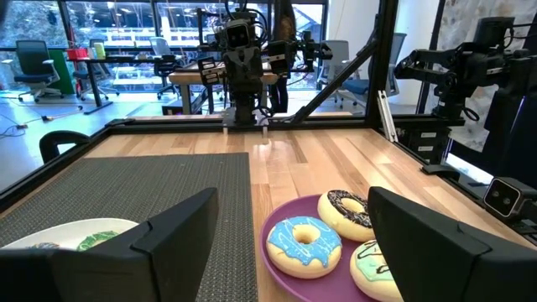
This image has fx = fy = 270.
Operator: to reach the blue-iced donut near (303, 240) the gripper should move how much each direction in its frame
In inches, please. Roughly is fine.
Robot: I'd say 1 inch right, 5 inches down and 6 inches forward.
Operator: Looking at the fingertips, which is closer: the white plate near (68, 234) or the blue donut near (317, 250)?
Robot: The blue donut — that one's closer.
